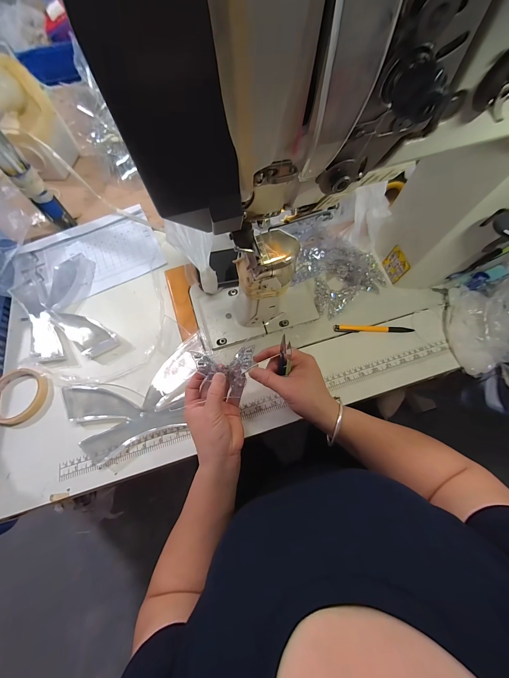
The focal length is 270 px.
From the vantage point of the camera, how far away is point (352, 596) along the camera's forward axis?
196 mm

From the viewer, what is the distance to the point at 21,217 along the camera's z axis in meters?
0.549

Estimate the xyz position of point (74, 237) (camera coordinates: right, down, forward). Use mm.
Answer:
(-397, -225, 588)

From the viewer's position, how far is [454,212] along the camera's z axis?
34.3 cm

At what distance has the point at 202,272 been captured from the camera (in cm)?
42.8

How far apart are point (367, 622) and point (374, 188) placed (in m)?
0.493

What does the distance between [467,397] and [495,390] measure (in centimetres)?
5.9

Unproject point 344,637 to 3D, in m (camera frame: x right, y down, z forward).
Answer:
(0.059, 0.197, 0.175)

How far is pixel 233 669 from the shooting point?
0.173 metres

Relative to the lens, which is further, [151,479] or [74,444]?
[151,479]

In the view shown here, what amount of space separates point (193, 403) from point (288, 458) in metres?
0.327

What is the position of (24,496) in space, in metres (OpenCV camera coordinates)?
(-0.333, 0.228, 0.386)

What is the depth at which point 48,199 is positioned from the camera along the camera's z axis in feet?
1.731

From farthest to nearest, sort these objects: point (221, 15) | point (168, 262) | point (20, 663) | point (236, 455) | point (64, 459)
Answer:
point (20, 663)
point (168, 262)
point (64, 459)
point (236, 455)
point (221, 15)

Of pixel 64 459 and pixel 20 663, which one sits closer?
pixel 64 459

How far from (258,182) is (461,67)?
12.2 cm

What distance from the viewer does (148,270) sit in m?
0.545

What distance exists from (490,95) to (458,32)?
0.157ft

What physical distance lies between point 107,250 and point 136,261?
0.079 meters

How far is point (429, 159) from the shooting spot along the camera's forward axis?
0.364 meters

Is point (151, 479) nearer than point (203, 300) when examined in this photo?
No

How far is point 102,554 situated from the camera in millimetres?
940

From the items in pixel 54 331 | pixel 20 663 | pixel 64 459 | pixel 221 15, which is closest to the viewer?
pixel 221 15
